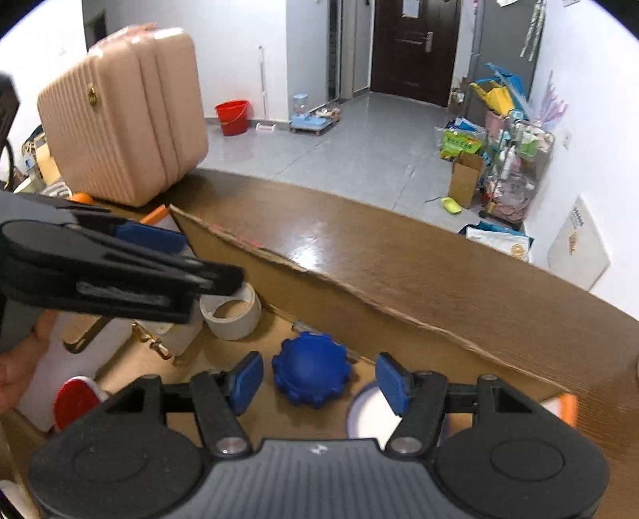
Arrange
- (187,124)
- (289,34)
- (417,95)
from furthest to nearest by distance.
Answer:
(417,95) → (289,34) → (187,124)

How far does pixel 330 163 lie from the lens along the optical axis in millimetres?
2066

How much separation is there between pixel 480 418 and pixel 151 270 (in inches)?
4.66

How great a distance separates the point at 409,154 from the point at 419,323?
2440 millimetres

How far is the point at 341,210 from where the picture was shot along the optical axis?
0.341 metres

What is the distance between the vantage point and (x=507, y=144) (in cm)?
136.7

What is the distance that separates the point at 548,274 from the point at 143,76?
526 mm

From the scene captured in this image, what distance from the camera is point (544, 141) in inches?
44.09

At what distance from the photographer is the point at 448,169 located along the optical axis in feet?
6.698

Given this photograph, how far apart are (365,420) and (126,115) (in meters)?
0.373

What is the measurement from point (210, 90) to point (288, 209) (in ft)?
9.786

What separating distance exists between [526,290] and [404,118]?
331.2 cm

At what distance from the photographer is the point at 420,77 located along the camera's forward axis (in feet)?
10.732

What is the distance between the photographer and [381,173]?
1.971m

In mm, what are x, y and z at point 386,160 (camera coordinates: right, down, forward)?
(512, -968, 2107)

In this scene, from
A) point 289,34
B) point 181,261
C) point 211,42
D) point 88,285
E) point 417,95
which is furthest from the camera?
point 417,95

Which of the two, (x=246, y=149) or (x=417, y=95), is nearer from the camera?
(x=246, y=149)

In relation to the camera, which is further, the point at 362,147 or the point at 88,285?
the point at 362,147

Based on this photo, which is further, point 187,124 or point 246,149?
point 246,149

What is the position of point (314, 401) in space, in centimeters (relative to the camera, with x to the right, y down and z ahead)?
(-0.4, 7.4, 18.2)

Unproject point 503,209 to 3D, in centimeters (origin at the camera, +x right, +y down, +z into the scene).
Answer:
(112.7, -47.3, 154.2)

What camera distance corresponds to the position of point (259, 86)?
7.292 ft

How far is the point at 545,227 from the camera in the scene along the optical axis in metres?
1.126
